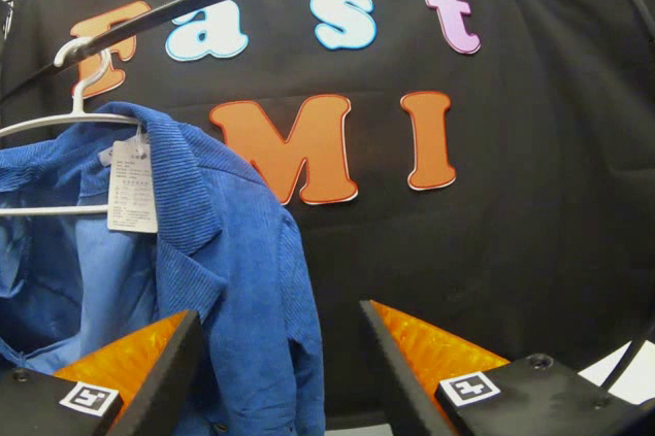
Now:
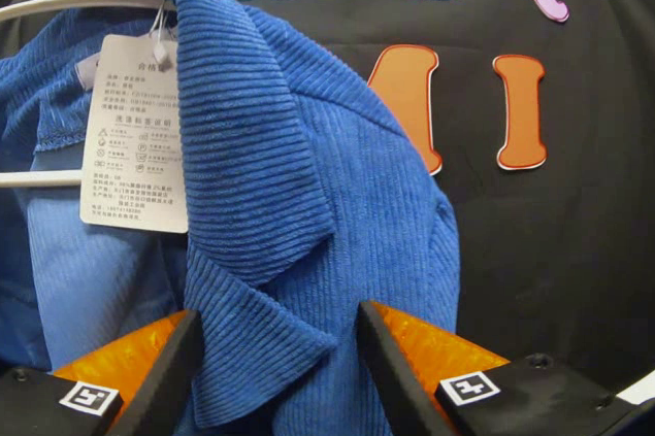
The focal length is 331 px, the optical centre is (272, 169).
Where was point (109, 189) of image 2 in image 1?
[121, 213]
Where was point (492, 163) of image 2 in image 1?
[404, 186]
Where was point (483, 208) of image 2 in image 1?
[401, 224]
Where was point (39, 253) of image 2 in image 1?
[84, 245]
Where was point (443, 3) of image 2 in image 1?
[357, 53]
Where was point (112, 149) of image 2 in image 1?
[121, 195]
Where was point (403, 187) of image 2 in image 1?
[260, 208]
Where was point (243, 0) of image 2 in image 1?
[191, 61]
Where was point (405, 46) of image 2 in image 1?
[322, 96]
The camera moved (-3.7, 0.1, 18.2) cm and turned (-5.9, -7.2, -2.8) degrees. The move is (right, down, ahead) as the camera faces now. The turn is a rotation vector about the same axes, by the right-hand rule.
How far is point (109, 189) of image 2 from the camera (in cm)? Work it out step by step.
Match in image 1: (121, 213)
Lens distortion: too large to triangulate
Depth ≈ 13.8 cm
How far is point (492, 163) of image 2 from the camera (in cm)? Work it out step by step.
Match in image 1: (404, 186)
Lens distortion: too large to triangulate
Depth ≈ 64.6 cm
